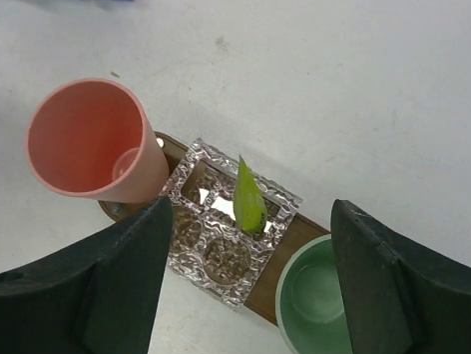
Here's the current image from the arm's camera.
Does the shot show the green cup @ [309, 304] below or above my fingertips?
Below.

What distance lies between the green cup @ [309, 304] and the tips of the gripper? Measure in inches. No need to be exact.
Approx. 10 inches.

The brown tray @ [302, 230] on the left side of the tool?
No.

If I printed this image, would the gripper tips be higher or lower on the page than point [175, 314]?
Higher.

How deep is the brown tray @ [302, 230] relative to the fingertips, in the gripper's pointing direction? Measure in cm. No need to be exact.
Approx. 11 centimeters.

